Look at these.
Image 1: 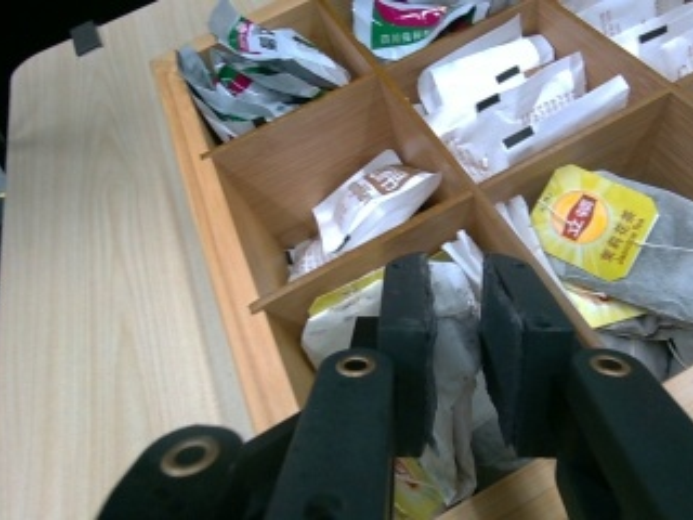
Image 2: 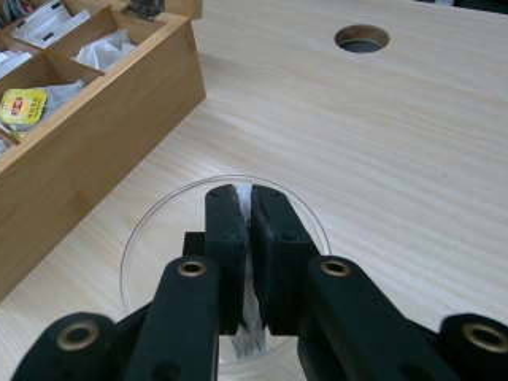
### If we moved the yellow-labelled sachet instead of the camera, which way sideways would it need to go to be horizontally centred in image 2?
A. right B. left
A. right

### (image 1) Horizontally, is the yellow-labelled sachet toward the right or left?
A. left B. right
B. right

